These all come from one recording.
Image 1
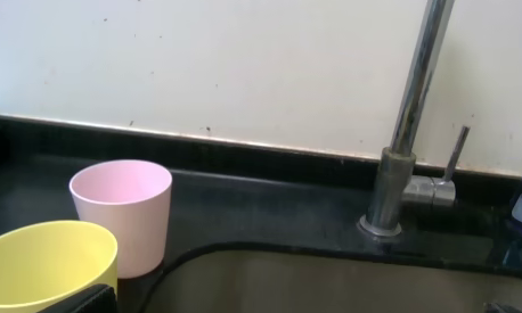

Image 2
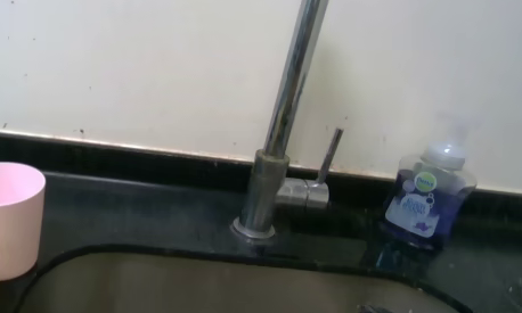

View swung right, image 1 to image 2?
yes
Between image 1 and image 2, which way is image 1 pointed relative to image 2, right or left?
left
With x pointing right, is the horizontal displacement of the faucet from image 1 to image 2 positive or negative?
negative
